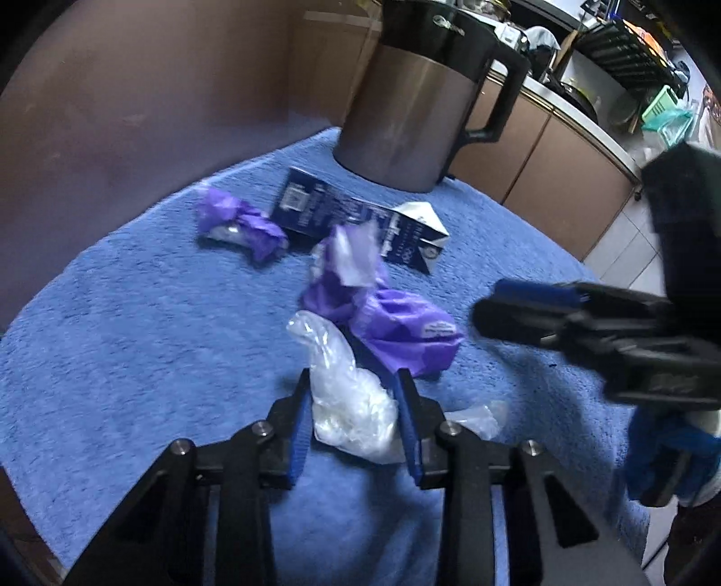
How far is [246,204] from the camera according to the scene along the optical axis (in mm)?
164

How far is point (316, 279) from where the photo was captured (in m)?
0.15

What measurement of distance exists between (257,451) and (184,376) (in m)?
0.07

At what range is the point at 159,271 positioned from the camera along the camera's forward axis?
0.466 feet

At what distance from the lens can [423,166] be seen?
0.968ft

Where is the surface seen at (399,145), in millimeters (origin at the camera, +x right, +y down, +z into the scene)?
(47, -179, 275)

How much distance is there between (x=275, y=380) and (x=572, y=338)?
0.435 feet

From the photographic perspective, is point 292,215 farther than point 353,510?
Yes

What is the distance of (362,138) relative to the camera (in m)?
0.28

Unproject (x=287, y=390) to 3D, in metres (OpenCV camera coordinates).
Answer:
(-0.033, 0.041, 0.125)

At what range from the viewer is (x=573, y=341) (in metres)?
0.08

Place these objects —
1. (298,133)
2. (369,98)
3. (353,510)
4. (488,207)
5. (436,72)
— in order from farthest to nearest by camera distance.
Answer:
(488,207)
(298,133)
(369,98)
(436,72)
(353,510)

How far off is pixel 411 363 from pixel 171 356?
12.4 centimetres

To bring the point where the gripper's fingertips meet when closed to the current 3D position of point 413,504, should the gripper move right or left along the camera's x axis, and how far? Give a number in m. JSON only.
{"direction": "right", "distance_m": 0.026}

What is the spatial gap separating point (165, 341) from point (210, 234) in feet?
0.26

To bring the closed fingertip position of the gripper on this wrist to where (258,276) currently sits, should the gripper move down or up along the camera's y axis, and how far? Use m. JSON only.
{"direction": "up", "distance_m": 0.052}

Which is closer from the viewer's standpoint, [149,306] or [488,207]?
[149,306]

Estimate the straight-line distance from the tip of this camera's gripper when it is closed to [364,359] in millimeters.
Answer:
20

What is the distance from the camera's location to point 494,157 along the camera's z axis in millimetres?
821

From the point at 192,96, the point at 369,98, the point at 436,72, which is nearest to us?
the point at 192,96

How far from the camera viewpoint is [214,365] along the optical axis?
0.12 metres

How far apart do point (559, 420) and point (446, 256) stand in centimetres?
17.0

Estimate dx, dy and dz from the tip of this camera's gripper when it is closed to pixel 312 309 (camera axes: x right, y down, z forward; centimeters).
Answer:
(-2.4, -3.2, 1.9)

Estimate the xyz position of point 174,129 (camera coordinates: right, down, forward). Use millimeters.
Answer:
(-152, -144, 158)

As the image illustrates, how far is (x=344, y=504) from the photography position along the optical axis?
9.7 centimetres

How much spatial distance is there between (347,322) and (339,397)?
0.05 m

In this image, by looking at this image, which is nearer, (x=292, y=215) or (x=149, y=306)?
(x=149, y=306)
